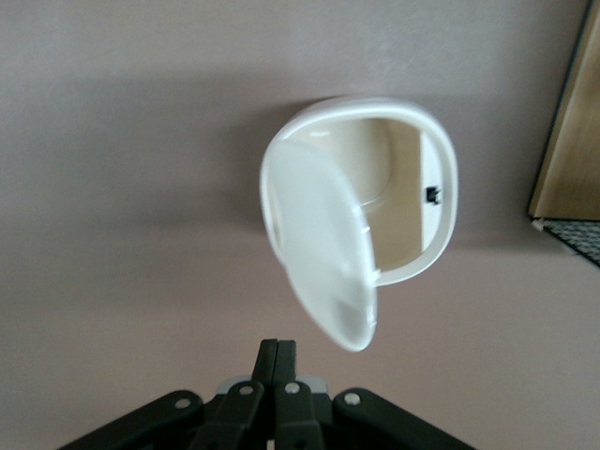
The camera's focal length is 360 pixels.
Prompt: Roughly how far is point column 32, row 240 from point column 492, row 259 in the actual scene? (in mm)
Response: 528

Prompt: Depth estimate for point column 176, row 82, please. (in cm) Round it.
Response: 34

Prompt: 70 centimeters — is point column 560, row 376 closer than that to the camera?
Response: yes

